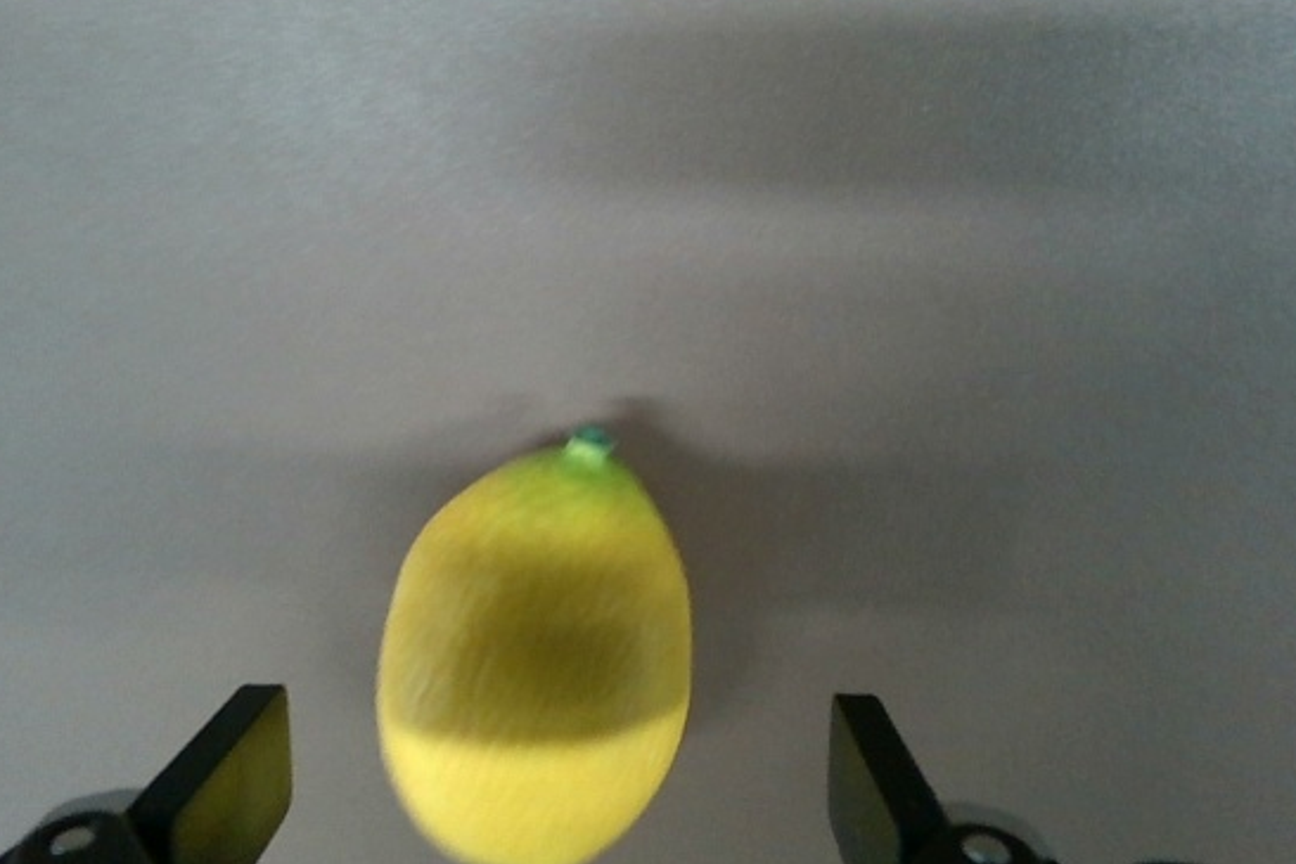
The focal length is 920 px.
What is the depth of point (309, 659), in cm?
23.0
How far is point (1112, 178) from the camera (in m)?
0.180
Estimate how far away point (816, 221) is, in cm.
18.7
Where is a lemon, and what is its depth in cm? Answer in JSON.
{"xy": [534, 652], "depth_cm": 16.1}
